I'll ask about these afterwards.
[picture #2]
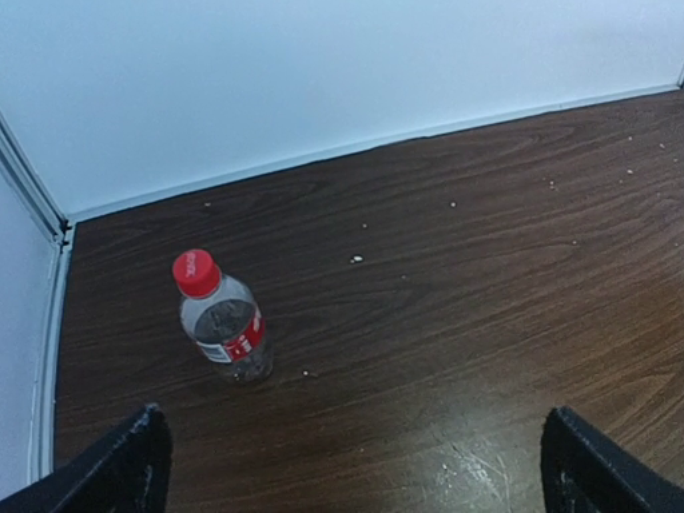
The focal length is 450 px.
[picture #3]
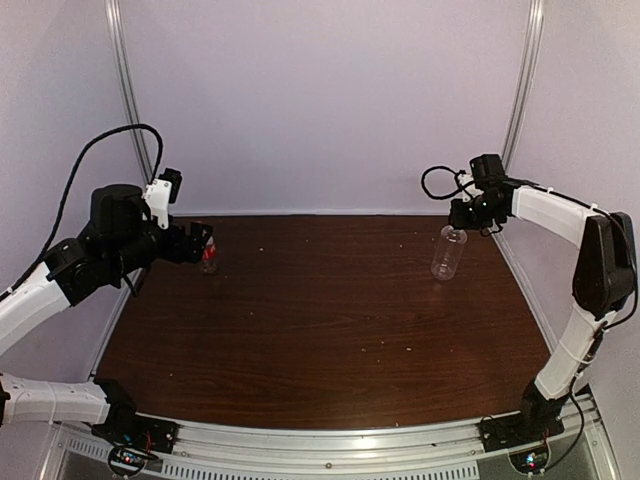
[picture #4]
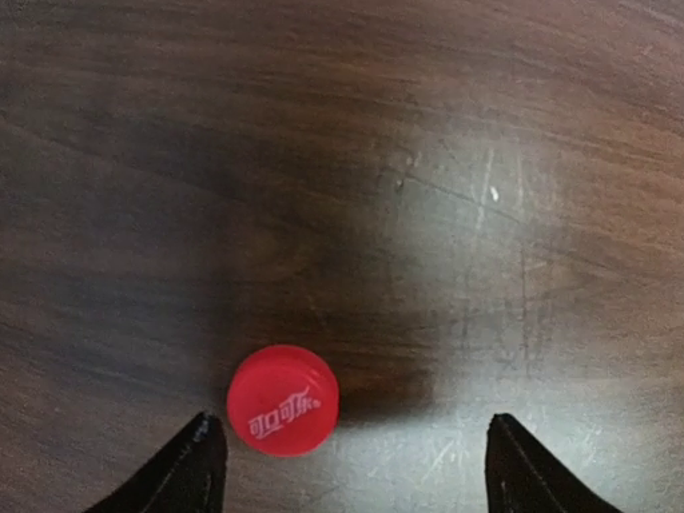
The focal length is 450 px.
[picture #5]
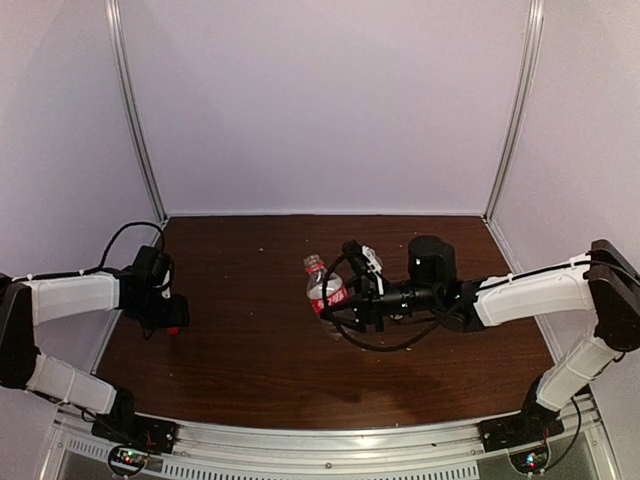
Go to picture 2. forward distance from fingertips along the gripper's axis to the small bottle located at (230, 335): 19.1 cm
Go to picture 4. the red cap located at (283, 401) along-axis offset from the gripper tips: 1.4 cm
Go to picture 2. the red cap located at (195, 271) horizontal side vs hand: left
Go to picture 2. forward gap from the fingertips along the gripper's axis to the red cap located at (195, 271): 18.3 cm
